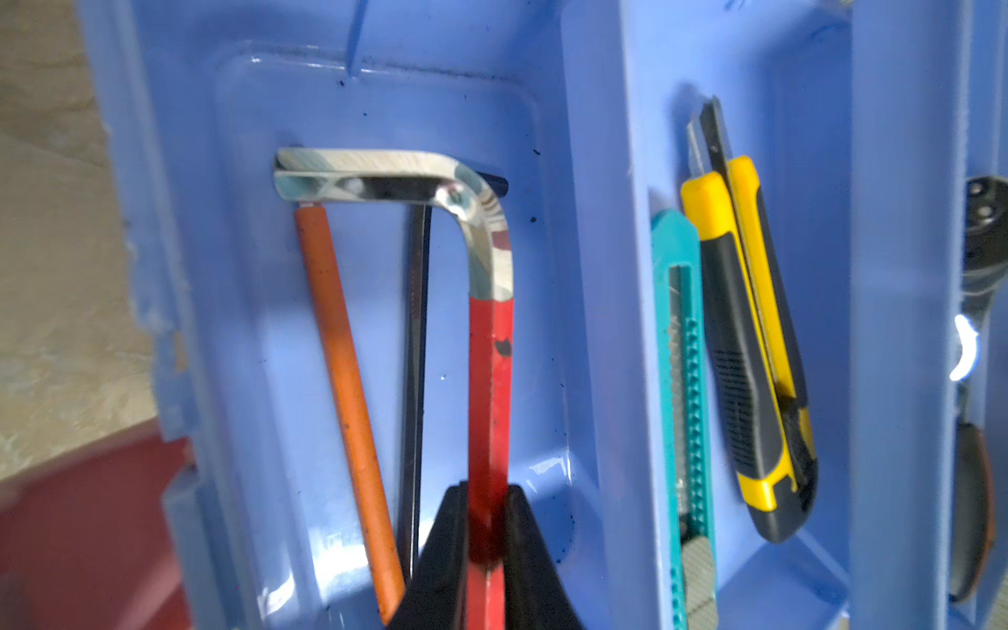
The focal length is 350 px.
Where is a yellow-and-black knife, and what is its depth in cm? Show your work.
Position in the image: (751, 331)
Edges: (710, 100), (786, 538)
Size in pixels = √((786 − 710)² + (538 − 100)²) = 445 px
Physical size ≈ 15.9 cm
Depth = focal length × physical size ÷ size in pixels = 350 × 15.9 ÷ 445 = 12.5 cm
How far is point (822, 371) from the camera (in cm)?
13.9
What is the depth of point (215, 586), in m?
0.069
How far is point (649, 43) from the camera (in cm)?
10.8
